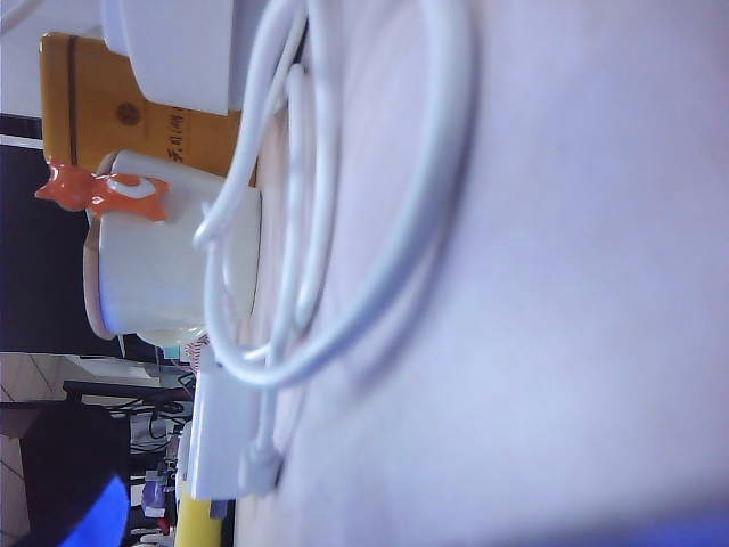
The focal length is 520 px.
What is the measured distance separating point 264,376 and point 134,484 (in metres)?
1.928

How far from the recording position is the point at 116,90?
1.073ft

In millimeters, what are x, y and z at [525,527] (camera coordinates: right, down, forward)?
(10, 17, 35)

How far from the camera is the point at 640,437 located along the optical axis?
26 mm

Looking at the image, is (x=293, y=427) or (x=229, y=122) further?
(x=229, y=122)

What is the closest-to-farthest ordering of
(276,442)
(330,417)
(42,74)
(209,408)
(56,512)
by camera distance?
(330,417)
(276,442)
(209,408)
(42,74)
(56,512)

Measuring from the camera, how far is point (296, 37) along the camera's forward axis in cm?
14.5

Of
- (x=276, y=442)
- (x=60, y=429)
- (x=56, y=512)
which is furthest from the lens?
(x=56, y=512)

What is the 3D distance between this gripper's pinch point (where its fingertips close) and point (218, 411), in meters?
0.099

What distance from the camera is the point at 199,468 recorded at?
18.6 cm

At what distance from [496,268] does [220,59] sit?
0.144m

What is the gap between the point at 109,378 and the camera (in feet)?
4.892

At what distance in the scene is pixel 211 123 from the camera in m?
0.345

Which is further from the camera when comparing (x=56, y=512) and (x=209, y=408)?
(x=56, y=512)

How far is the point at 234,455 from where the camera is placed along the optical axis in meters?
0.185

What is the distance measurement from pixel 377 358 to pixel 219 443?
0.456 ft

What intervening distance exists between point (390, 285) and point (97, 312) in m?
0.247

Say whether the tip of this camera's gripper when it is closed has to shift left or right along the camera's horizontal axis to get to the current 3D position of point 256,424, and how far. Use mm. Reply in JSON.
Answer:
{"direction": "left", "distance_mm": 32}

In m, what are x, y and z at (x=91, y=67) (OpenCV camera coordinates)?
(-0.172, -0.125, 0.320)

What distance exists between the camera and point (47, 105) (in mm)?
322

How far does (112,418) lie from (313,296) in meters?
1.568

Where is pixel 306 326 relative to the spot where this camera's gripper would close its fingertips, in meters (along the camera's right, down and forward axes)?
(-0.005, -0.026, 0.014)

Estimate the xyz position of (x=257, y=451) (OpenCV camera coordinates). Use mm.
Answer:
(-29, 46, 133)

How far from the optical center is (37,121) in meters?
0.700

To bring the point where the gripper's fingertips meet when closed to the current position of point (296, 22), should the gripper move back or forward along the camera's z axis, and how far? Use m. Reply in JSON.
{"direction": "forward", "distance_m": 0.045}

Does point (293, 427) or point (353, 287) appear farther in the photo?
point (293, 427)

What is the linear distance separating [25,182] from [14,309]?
29.6 cm
